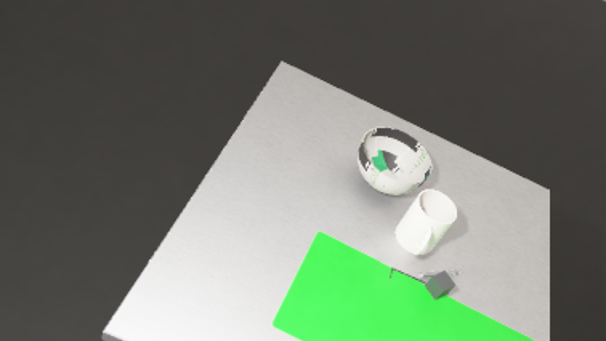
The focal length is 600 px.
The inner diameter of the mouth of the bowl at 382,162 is 0.147 meters.
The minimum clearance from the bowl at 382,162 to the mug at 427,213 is 0.035 meters.
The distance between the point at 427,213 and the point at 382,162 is 0.165 meters.
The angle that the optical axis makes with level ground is 44 degrees.
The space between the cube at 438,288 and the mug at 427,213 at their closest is 0.046 meters.
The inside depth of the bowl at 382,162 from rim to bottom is 0.072 meters.
